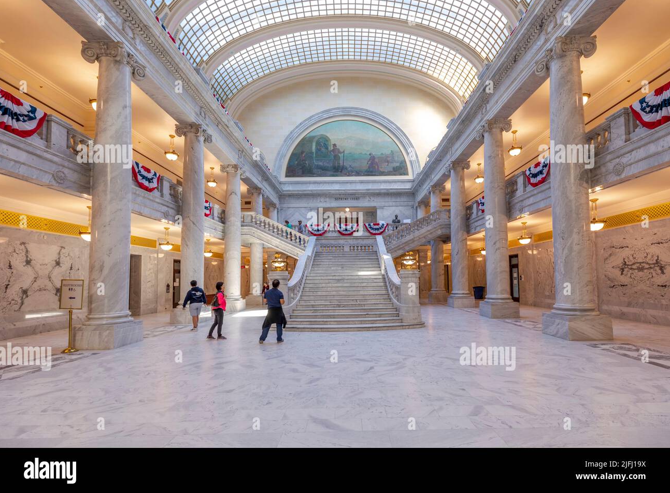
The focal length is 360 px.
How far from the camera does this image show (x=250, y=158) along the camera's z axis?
70.3 feet

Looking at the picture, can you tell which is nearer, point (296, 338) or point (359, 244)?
point (296, 338)

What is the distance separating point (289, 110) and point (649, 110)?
85.6ft

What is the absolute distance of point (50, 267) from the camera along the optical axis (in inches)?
483

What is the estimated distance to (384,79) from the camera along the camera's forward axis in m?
30.7

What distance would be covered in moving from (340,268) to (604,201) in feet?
34.2

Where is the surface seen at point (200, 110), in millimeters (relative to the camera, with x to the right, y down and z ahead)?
(-5499, -5564, 14853)

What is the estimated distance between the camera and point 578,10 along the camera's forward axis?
29.2 ft

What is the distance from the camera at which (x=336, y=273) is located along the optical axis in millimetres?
16157

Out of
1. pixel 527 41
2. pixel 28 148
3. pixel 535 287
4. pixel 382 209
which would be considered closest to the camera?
pixel 28 148

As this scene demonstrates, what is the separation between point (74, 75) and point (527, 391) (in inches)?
598

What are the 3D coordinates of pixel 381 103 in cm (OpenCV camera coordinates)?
(393, -1205, 3065)

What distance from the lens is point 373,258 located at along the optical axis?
59.3ft

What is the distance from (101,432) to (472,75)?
2705 centimetres

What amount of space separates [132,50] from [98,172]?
371 centimetres

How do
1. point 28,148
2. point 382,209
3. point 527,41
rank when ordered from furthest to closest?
1. point 382,209
2. point 527,41
3. point 28,148

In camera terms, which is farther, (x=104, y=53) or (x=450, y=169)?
(x=450, y=169)

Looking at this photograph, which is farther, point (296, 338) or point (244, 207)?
point (244, 207)

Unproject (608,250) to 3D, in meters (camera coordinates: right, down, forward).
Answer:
(10.29, 0.16, 13.72)

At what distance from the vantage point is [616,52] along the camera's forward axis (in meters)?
11.4

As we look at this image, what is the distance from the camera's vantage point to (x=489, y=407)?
4373 millimetres
